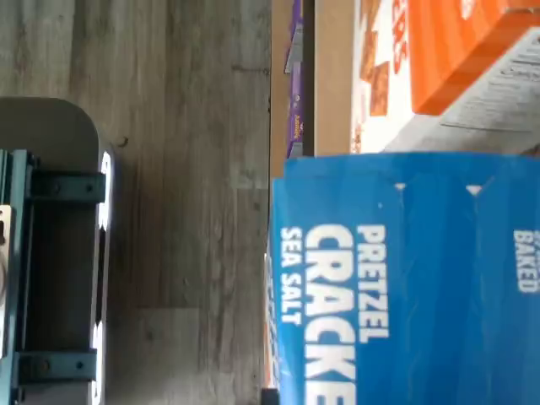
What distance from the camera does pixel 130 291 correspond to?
102.0cm

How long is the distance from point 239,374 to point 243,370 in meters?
0.010

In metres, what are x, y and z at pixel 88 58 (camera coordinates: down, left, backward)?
(-0.327, 0.405, -1.096)

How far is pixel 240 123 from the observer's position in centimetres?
109.9

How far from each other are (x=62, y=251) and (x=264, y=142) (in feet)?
1.698

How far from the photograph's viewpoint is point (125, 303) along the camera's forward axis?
1015mm

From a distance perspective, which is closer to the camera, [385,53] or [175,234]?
[385,53]

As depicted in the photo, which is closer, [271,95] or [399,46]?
[399,46]

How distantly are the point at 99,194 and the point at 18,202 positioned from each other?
100 millimetres

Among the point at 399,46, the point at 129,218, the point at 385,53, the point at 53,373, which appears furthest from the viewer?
the point at 129,218

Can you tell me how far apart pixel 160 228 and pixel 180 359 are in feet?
0.871

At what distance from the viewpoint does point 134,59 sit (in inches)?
43.49

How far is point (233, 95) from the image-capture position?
1.109m

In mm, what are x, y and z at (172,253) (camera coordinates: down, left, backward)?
(85, 214, -1040)

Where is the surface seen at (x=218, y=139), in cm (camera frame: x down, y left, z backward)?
(-15.4, 12.7, -108.9)

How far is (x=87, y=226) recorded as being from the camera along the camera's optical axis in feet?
2.339

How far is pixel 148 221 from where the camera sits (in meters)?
1.047

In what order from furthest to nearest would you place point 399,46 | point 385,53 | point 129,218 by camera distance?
point 129,218 → point 385,53 → point 399,46

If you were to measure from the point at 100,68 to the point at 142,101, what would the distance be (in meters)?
0.114

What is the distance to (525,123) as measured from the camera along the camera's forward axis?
0.215 metres

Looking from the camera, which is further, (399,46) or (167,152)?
(167,152)

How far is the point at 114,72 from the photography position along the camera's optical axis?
109.6cm

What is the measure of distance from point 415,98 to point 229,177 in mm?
880
